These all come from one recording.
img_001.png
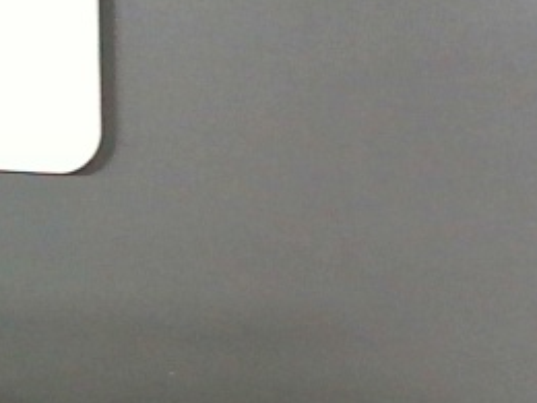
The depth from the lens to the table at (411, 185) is 0.607 m.
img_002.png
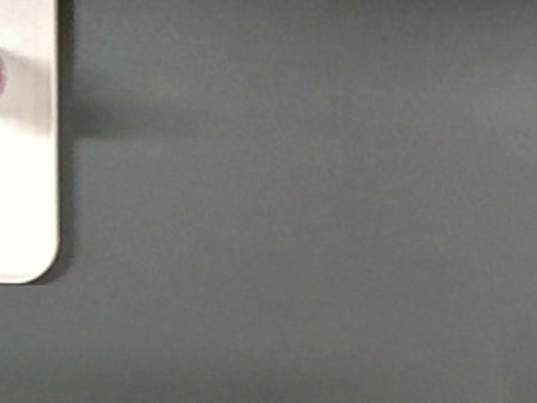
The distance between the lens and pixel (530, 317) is 0.579 m.
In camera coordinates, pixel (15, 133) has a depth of 0.663 m.
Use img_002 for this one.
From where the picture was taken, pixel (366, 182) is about 0.603 m away.
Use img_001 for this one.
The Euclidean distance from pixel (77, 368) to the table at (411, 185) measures 0.317 m.
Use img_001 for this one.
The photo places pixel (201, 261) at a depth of 0.655 m.
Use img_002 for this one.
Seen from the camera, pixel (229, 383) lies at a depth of 0.635 m.
